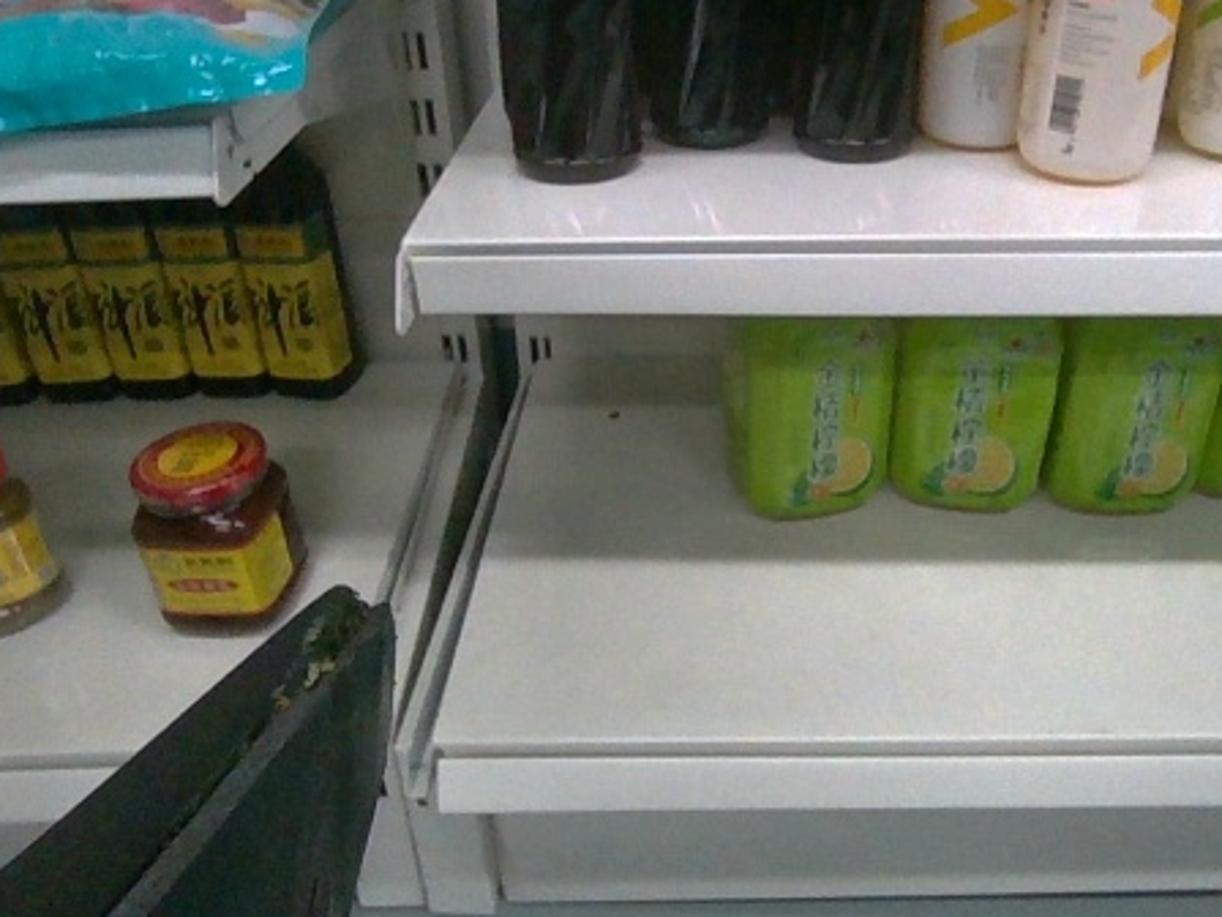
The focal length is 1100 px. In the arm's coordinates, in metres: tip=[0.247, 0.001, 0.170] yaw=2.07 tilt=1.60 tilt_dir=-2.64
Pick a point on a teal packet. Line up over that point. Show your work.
Teal packet: pixel (91, 28)
Where the gripper would land: below the picture
Error right in the picture ~ -0.255 m
Error up in the picture ~ 0.361 m
Picture right, in the arm's axes = (cos(yaw), sin(yaw)) = (cos(2.07), sin(2.07)) = (-0.479, 0.878)
Picture up, in the arm's axes = (-sin(yaw), cos(yaw)) = (-0.878, -0.479)
Move = error right * picture right + error up * picture up = -0.255 * (-0.479, 0.878) + 0.361 * (-0.878, -0.479) = (-0.195, -0.397) m
New position = tip + move = (0.247, 0.001) + (-0.195, -0.397) = (0.052, -0.396) m
Length of the move = sqrt((-0.195)**2 + (-0.397)**2) = 0.442 m
Lined up before the move (within 0.02 m)? 0.442 >= 0.02, so no
